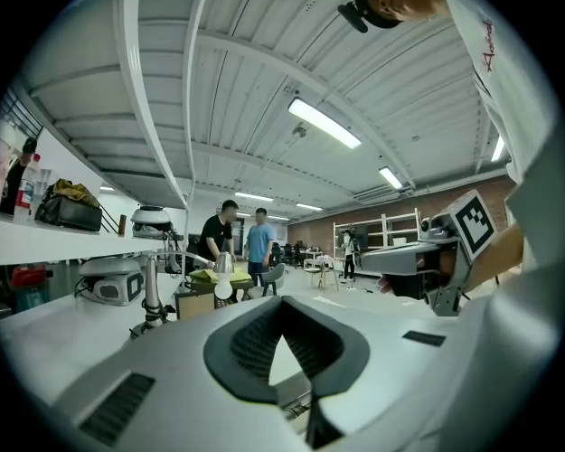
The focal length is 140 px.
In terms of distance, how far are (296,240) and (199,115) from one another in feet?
17.236

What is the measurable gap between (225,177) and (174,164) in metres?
2.597

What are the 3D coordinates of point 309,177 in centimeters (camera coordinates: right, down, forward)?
(71.3, -127.1, 343.2)

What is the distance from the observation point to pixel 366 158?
8.278 feet

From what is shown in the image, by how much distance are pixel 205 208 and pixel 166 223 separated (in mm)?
4211

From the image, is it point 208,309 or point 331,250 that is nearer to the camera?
point 208,309

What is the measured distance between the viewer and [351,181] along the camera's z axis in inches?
141.74

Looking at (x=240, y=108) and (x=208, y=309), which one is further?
(x=240, y=108)

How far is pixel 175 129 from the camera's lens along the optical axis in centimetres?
73.4

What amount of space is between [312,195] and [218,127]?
3.656m

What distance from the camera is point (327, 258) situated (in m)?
3.050

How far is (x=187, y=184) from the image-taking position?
3.589 metres

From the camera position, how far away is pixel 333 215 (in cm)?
538.9

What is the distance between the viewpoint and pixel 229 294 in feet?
1.118

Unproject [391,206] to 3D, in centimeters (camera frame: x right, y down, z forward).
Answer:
(366.2, -64.9, 385.3)

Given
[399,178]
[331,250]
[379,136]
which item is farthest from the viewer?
[331,250]

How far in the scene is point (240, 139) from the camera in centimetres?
221.3

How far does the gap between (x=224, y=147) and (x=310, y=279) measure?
3.937 metres

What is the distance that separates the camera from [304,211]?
534.6cm

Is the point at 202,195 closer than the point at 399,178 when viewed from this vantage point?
No

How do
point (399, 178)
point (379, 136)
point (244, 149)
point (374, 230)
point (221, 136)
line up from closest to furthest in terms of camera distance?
1. point (379, 136)
2. point (221, 136)
3. point (244, 149)
4. point (399, 178)
5. point (374, 230)

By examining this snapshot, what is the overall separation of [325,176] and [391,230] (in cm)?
283.9

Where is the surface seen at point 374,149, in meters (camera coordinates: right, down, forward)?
(1.835, -1.516, 2.208)
